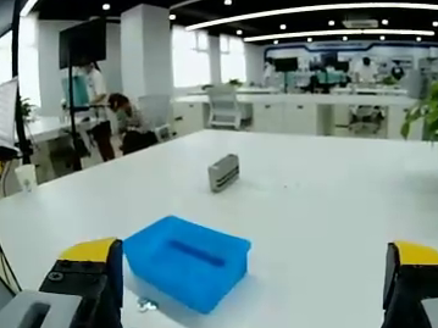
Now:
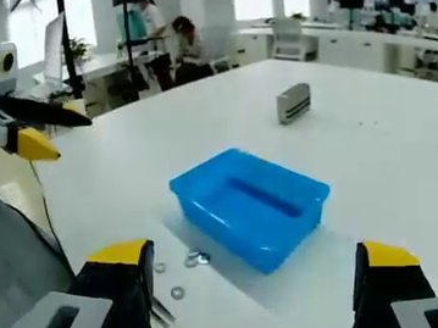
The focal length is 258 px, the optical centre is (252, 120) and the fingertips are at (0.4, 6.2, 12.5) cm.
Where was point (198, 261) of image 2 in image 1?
[147, 307]
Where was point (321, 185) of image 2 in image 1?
[244, 242]
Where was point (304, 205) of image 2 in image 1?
[231, 258]
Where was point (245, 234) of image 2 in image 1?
[185, 283]
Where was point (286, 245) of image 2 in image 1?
[219, 291]
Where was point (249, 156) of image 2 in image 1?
[184, 222]
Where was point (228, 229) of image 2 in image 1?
[170, 280]
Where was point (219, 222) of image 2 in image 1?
[162, 275]
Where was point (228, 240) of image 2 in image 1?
[171, 289]
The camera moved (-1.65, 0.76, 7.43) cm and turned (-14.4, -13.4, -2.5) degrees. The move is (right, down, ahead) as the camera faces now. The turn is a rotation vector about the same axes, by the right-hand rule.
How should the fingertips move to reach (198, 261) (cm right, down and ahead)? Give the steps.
Match in image 1: (147, 307)
Lens distortion: too large to triangulate
Depth ≈ 25.2 cm
Right of the camera ≈ -6.0 cm
Down from the camera ≈ 15.7 cm
Offset = (right, down, depth) − fingertips = (-6.0, 15.7, 25.2) − (0.4, 6.2, 12.5) = (-6.4, 9.5, 12.7) cm
Between the fingers? no
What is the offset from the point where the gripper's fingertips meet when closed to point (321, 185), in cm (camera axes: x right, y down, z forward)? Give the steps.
Match in image 1: (244, 242)
Lens distortion: too large to triangulate
Depth ≈ 28.4 cm
Right of the camera ≈ 8.0 cm
Down from the camera ≈ 7.6 cm
Offset = (right, down, depth) − fingertips = (8.0, 7.6, 28.4) − (0.4, 6.2, 12.5) = (7.6, 1.4, 15.9) cm
Between the fingers? no
